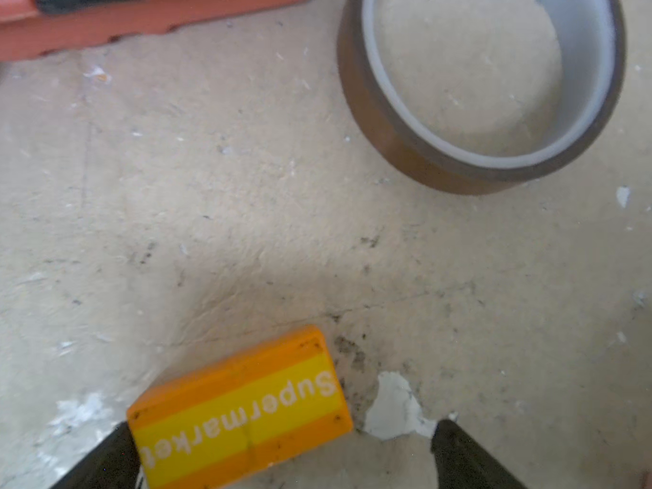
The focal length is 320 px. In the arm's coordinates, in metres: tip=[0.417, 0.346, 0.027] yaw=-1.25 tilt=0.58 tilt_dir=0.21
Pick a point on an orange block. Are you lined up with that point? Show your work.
Orange block: at (227, 420)
Going straight down, the gripper lands at: (282, 441)
Gap right in the picture ≈ -0.016 m
Gap up in the picture ≈ 0.009 m
Picture right, in the arm's axes = (cos(yaw), sin(yaw)) = (cos(-1.25), sin(-1.25)) = (0.315, -0.949)
Picture up, in the arm's axes = (-sin(yaw), cos(yaw)) = (0.949, 0.315)
Move = gap right × picture right + gap up × picture up = -0.016 × (0.315, -0.949) + 0.009 × (0.949, 0.315) = (0.004, 0.018) m
Goal = tip + move = (0.417, 0.346) + (0.004, 0.018) = (0.421, 0.364) m
Length of the move = √(0.004² + 0.018²) = 0.018 m
Lined up (within 0.02 m)? 0.018 < 0.02, so yes
